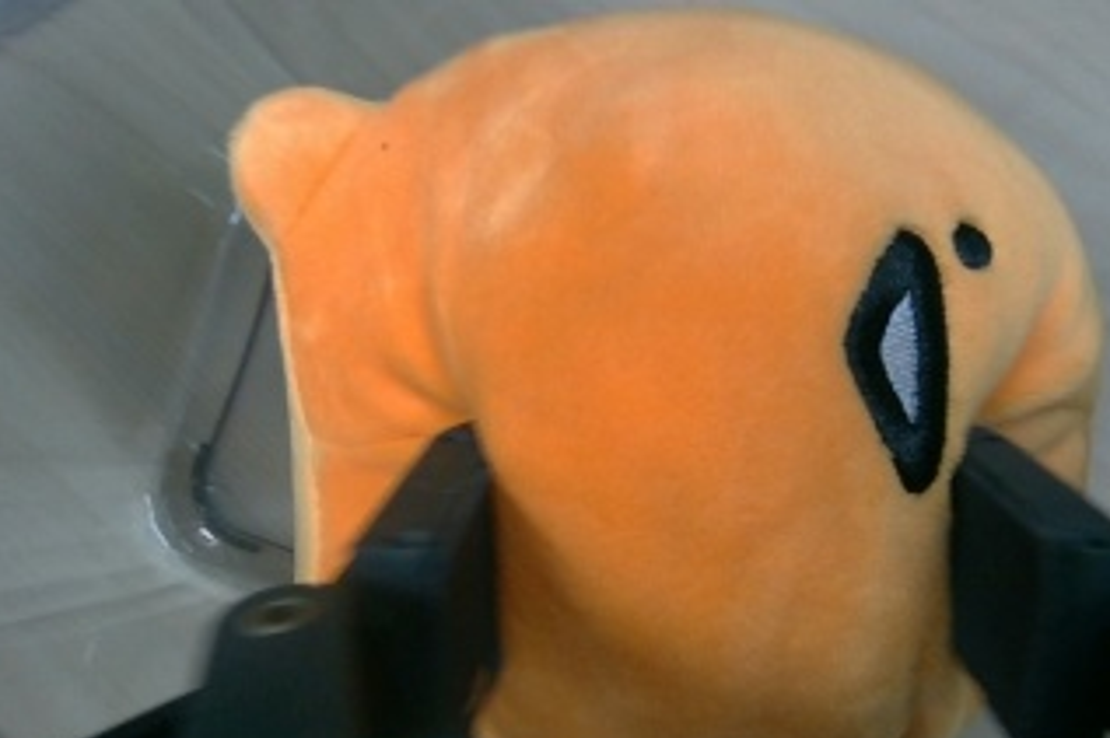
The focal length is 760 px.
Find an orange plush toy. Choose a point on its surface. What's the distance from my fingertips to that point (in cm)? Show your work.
Where the fingertips would meet: pixel (706, 463), depth ≈ 11.2 cm
Orange plush toy: pixel (677, 250), depth ≈ 8.0 cm
Forward = object depth - fingertip depth = 8.0 - 11.2 = -3.2 cm
Right of the fingertips ≈ -0.6 cm
Down from the fingertips ≈ -2.4 cm
Straight-line distance = √(forward² + right² + down²) = √((-3.2)² + (-0.6)² + (-2.4)²) = 4.0 cm
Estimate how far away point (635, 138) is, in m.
0.081
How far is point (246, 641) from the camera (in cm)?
6.2
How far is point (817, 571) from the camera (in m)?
0.082
